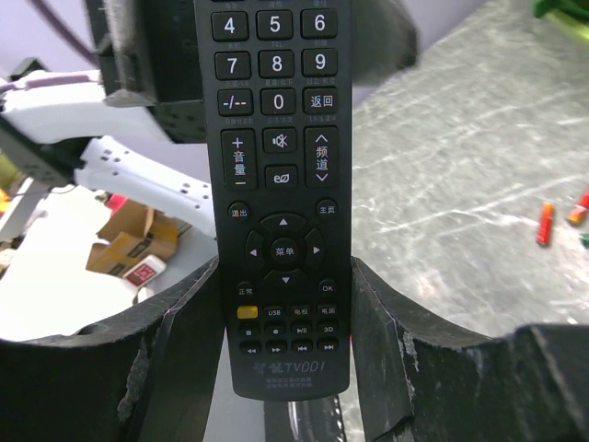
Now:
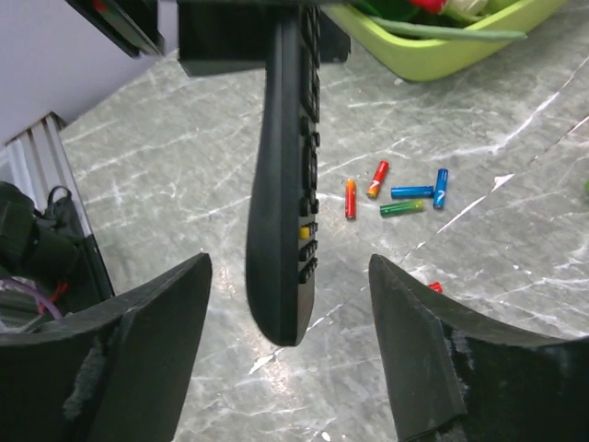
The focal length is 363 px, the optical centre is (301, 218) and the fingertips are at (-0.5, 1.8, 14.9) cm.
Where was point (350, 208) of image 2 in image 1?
[543, 234]
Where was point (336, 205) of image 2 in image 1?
[528, 230]
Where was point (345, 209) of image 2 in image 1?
[538, 235]
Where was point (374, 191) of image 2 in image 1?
[577, 218]
